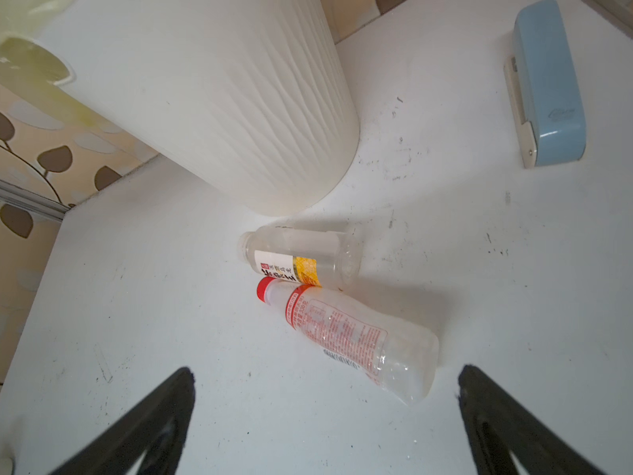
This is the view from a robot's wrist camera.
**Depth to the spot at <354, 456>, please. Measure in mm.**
It's roughly 243 mm from the lens.

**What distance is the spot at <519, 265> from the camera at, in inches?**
Somewhere near 9.2 in.

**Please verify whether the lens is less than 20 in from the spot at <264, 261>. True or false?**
True

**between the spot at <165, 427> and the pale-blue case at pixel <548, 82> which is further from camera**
The pale-blue case at pixel <548, 82> lies farther out.

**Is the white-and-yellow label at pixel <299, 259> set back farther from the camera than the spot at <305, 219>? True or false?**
False

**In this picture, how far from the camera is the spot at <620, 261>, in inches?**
Close to 8.0 in.

